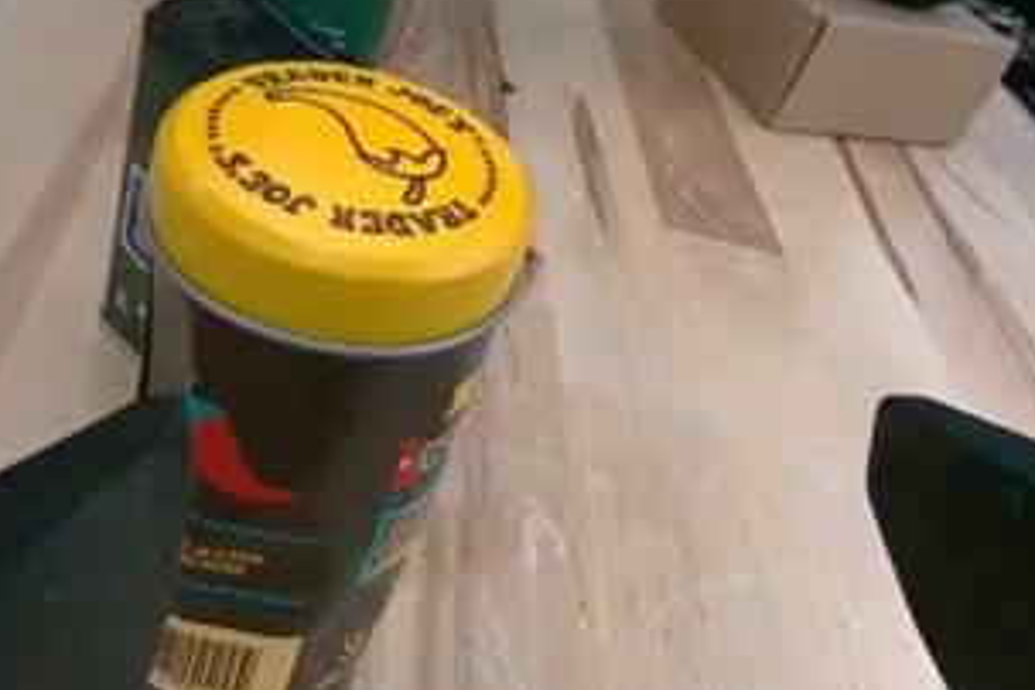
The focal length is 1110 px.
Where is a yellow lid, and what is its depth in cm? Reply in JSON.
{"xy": [336, 182], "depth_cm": 13.4}
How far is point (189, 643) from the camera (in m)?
0.166
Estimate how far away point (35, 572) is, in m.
0.072
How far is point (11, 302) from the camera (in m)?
0.261
